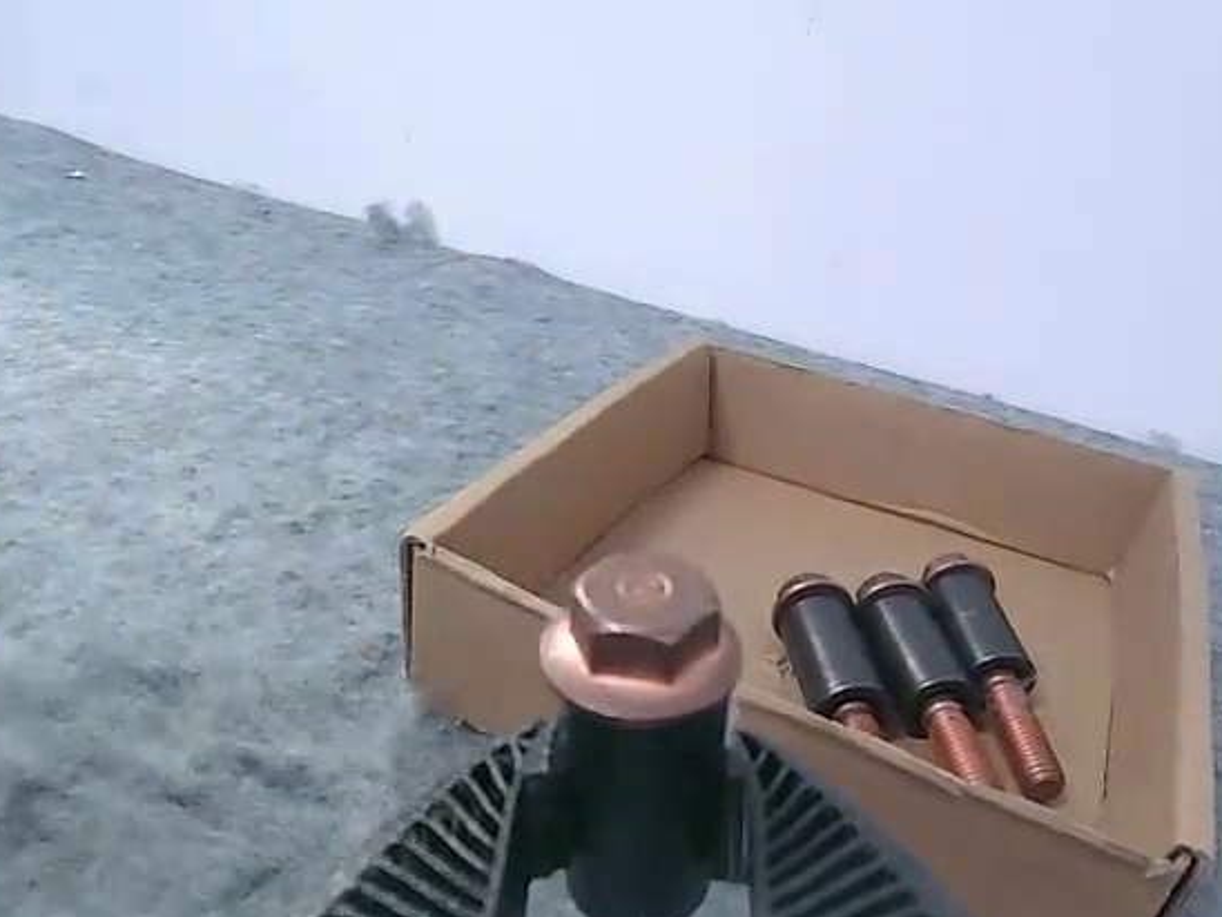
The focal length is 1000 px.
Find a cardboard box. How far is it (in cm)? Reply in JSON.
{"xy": [750, 467], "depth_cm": 42.4}
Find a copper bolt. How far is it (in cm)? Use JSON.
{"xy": [1026, 746], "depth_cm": 28.2}
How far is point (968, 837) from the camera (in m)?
0.217
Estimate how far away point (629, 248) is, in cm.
59.3
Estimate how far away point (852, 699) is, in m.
0.287
